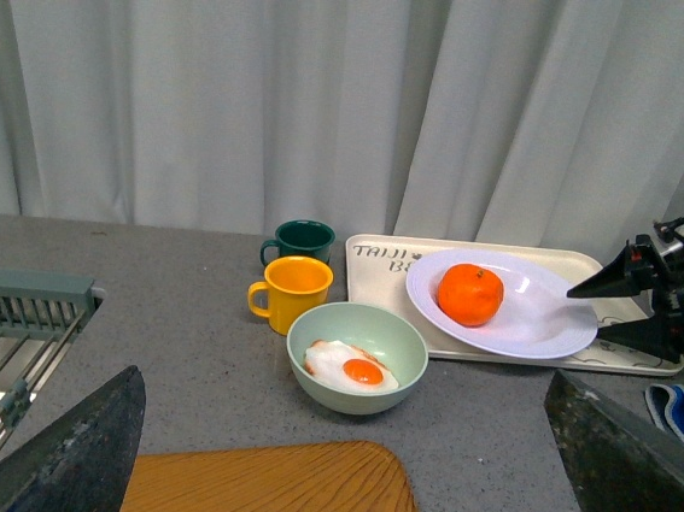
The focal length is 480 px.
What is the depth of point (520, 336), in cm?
57.9
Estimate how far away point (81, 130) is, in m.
0.691
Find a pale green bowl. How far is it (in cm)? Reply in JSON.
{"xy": [372, 328], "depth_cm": 51.5}
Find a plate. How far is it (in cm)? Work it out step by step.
Position in the image: (537, 324)
Edge pixels: (407, 274), (595, 333)
Apparent size = √((595 - 407)² + (333 - 274)²) = 197 px
Physical size ≈ 22.5 cm
Distance = focal length × physical size / apparent size = 480 × 22.5 / 197 = 54.8 cm
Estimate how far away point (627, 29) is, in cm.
57.6
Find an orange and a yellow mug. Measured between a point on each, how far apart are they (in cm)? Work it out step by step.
Orange: at (471, 292), depth ≈ 55.4 cm
Yellow mug: at (296, 283), depth ≈ 57.5 cm
Difference in the image plane ≈ 20.2 cm
Depth difference = 57.5 - 55.4 = 2.1 cm
Total distance = √(difference in the image plane² + depth difference²) = √(20.2² + 2.1²) = 20.3 cm
